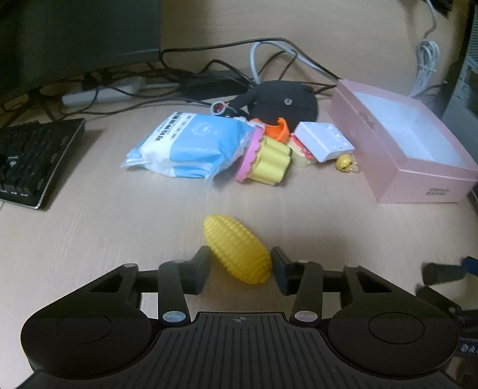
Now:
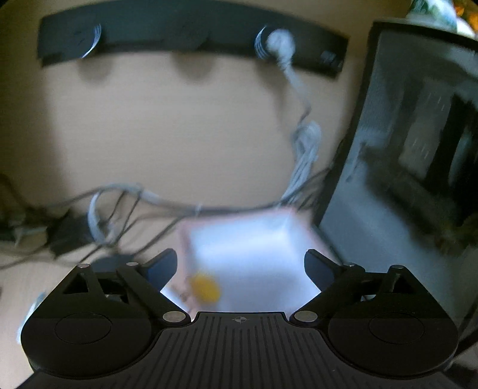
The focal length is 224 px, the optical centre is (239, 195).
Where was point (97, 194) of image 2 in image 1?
[258, 43]
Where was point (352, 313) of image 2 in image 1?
on the gripper
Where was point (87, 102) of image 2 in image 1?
out of view
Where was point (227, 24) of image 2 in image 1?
out of view
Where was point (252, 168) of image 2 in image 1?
[387, 64]
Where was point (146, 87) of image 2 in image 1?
out of view
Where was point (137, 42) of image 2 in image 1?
out of view
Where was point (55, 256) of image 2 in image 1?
[188, 100]
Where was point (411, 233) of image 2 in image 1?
out of view
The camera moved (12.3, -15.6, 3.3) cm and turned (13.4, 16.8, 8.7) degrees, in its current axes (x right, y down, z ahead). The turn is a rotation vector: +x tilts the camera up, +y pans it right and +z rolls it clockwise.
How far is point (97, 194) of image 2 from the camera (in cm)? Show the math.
Same point in image 1: (258, 43)
Lens distortion: too large to triangulate
Depth ~ 28.8 cm
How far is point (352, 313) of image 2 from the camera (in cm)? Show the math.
Same point in image 1: it moves with the camera, so can't triangulate
Depth ~ 5.6 cm
